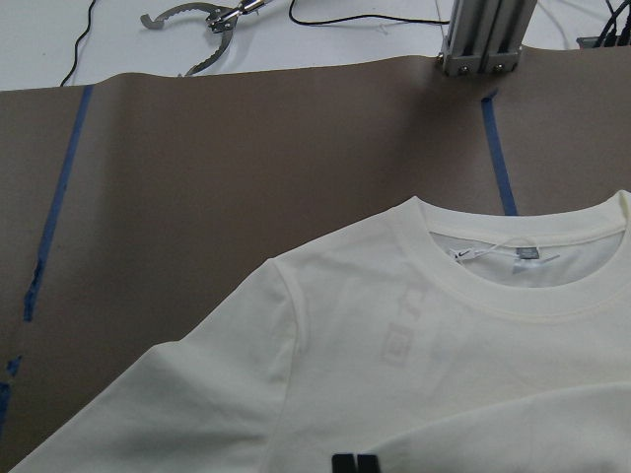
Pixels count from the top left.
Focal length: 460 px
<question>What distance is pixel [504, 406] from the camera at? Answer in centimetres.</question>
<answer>I'd say 28.5 centimetres.</answer>
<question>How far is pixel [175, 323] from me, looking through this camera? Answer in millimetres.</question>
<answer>355 millimetres, roughly.</answer>
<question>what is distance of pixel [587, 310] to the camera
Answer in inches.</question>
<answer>It's about 13.1 inches away.</answer>
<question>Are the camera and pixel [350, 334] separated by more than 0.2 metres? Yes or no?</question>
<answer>Yes.</answer>
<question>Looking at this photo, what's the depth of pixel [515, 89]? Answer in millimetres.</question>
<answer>430 millimetres, roughly.</answer>
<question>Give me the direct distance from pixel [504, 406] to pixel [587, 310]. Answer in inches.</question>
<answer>Around 4.2 inches.</answer>
